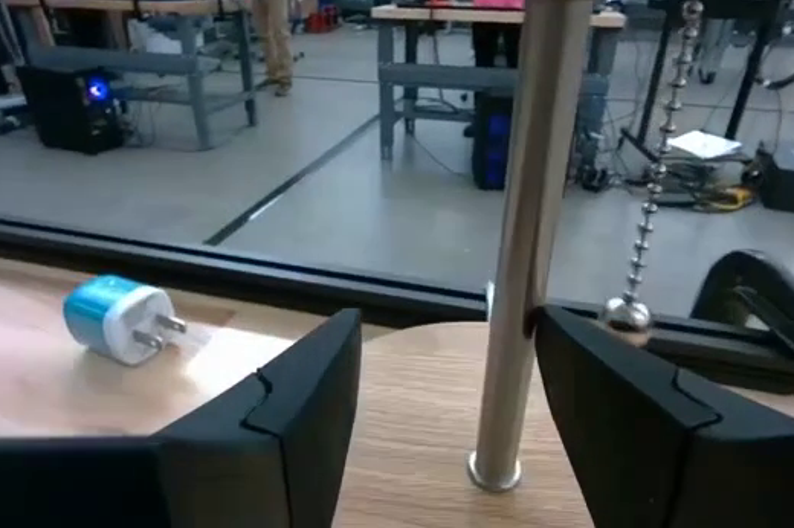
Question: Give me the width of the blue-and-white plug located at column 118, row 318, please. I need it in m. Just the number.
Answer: 0.042

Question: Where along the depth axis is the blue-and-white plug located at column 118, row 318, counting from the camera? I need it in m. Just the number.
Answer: 0.207

